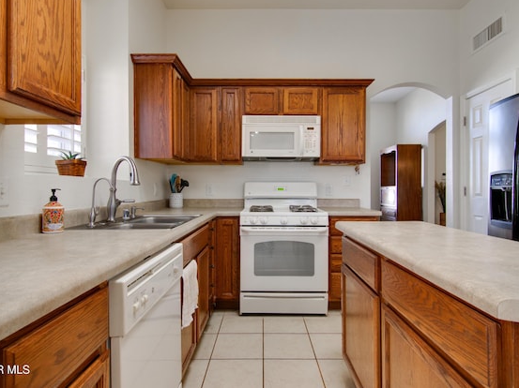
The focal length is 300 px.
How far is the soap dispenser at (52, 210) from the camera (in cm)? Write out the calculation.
Edge pixels: (53, 188), (52, 232)
Physical size ≈ 20.9 cm
Size in the image = √((53 − 52)² + (232 − 188)²) = 44 px
Distance = focal length × physical size ÷ size in the image = 300 × 20.9 ÷ 44 = 142.5 cm
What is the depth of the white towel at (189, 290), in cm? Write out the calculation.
Edge pixels: (190, 261), (190, 325)
Physical size ≈ 35.0 cm
Size in the image = 325 − 261 = 64 px
Distance = focal length × physical size ÷ size in the image = 300 × 35.0 ÷ 64 = 164.1 cm
